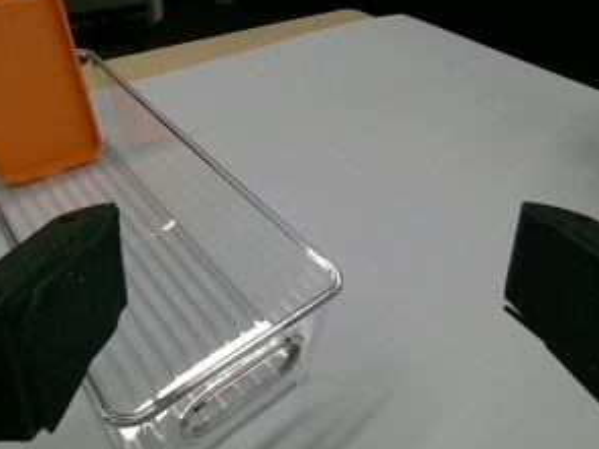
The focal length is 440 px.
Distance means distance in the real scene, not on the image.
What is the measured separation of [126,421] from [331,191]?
238mm

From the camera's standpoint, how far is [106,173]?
31.7 cm

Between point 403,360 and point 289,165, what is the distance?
180mm

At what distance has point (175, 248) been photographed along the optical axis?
0.273 metres

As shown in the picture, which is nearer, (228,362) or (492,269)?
(228,362)

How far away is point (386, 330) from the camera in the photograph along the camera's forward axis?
0.252 m

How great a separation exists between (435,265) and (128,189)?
0.713ft

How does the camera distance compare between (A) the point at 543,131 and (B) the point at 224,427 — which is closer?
(B) the point at 224,427

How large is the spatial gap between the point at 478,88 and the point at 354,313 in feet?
1.248

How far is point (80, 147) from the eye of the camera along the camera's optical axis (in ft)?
1.028

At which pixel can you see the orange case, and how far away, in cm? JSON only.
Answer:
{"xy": [11, 76], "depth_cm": 27.2}

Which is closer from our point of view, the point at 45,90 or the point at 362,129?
the point at 45,90

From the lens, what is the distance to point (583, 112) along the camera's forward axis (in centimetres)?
50.7

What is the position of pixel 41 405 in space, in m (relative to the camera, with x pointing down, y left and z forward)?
(0.027, 0.039, 0.065)

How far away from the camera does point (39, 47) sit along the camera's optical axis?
27.6cm

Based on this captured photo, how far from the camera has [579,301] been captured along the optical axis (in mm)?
77

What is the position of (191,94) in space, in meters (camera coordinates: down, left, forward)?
(-0.124, 0.103, 0.419)

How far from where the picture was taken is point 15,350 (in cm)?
6.0
